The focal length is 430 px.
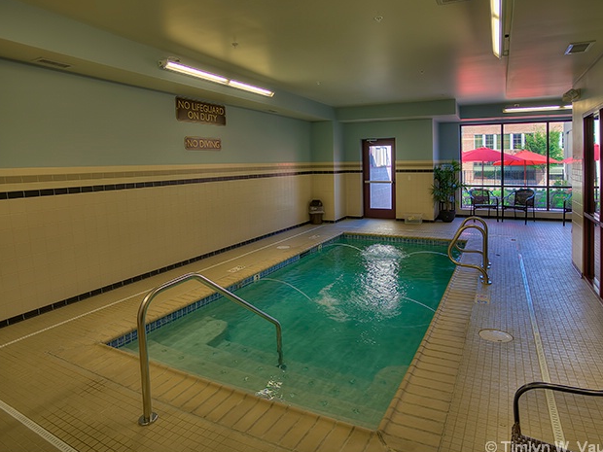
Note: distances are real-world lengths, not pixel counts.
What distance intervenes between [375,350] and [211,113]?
4.72 m

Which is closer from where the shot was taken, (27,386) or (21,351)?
(27,386)

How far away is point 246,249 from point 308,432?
5324mm

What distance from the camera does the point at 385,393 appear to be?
3.23m

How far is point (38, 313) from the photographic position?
456 centimetres

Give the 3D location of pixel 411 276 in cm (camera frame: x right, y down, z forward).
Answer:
(161, 73, 624)

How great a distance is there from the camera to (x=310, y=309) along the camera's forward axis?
510 cm

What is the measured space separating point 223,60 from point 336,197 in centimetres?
544

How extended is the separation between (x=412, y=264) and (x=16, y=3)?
581cm

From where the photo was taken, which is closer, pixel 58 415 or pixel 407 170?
pixel 58 415

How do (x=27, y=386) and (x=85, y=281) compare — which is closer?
(x=27, y=386)

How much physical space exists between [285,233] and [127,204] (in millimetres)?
3990

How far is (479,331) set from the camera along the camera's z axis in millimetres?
3767

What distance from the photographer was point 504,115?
1005 cm

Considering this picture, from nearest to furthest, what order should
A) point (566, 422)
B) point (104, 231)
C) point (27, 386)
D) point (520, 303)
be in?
1. point (566, 422)
2. point (27, 386)
3. point (520, 303)
4. point (104, 231)

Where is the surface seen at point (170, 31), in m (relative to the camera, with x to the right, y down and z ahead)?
(-1.32, -1.96, 4.40)

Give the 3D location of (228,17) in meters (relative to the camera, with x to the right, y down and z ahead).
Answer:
(-0.68, -1.93, 4.01)

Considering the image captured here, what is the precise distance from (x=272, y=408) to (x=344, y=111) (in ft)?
27.7

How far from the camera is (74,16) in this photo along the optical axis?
395 centimetres

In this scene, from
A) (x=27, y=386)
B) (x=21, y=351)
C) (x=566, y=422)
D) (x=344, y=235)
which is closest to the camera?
(x=566, y=422)

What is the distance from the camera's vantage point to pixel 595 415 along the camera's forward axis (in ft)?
8.14

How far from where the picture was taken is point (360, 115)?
999 centimetres

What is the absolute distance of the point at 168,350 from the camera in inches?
156
